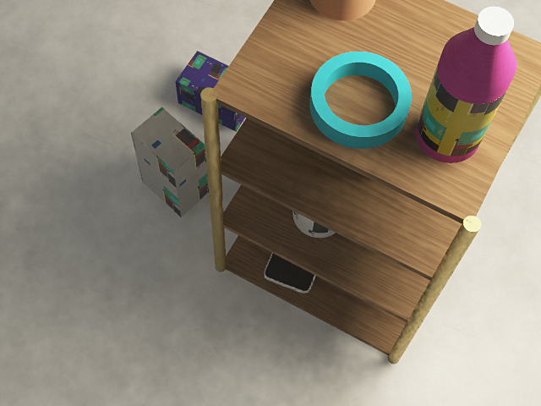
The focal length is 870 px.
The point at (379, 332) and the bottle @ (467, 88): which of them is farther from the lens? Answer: point at (379, 332)
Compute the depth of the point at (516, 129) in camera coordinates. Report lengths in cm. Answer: 90
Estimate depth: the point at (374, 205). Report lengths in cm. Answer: 104
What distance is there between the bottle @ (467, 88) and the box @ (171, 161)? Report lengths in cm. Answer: 59
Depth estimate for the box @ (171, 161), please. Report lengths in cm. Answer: 125
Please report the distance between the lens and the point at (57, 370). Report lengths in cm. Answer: 128
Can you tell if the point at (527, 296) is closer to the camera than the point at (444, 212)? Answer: no
